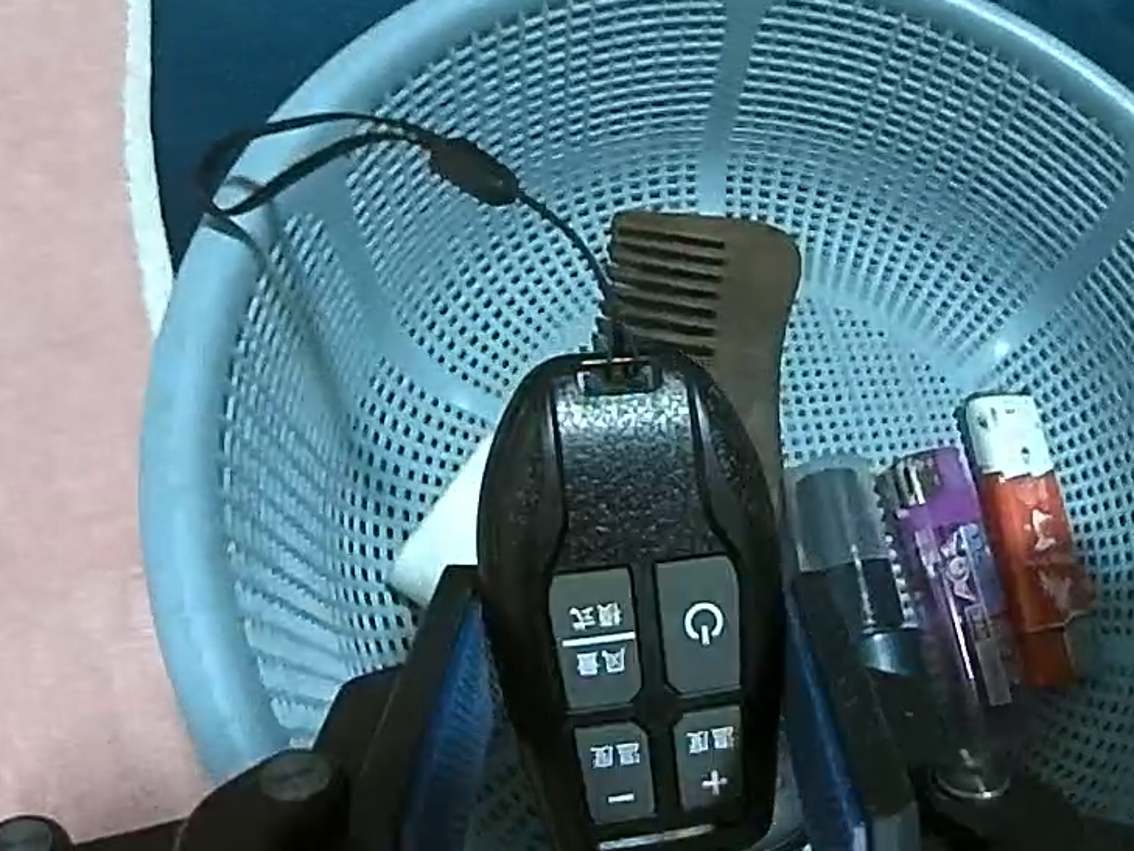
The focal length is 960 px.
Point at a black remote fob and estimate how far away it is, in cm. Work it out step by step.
Position in the image: (630, 543)
Opposite edges: (489, 634), (783, 620)
Apparent span = √((783 - 489)² + (634 - 620)²) = 294 px
Actual span ≈ 3.4 cm
Distance from the camera = focal length · actual span / apparent span = 960 · 3.4 / 294 = 11.1 cm
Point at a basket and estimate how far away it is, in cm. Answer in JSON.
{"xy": [983, 207], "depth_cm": 25.9}
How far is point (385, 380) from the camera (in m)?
0.211
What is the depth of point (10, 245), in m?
0.217
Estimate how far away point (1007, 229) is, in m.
0.259
